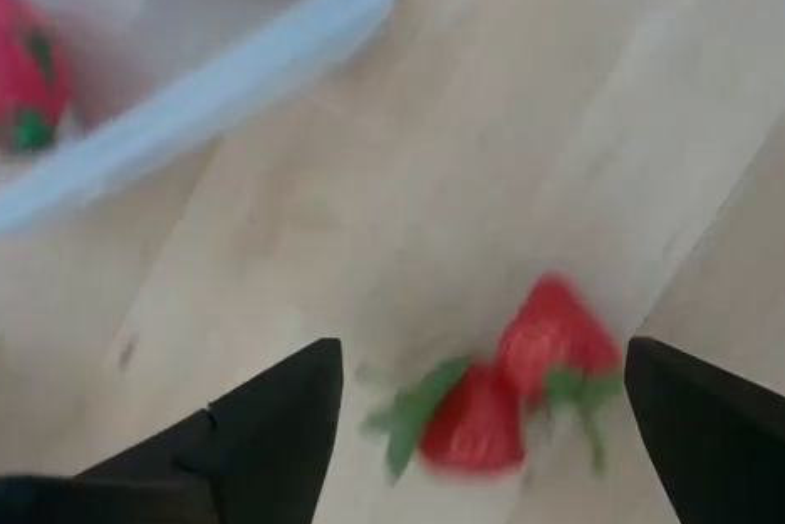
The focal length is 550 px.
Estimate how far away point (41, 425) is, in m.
0.187
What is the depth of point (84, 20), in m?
0.179
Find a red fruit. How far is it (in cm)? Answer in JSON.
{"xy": [556, 336], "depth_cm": 13.3}
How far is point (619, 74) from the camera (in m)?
0.155
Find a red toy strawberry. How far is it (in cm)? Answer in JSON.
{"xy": [452, 417], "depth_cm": 13.8}
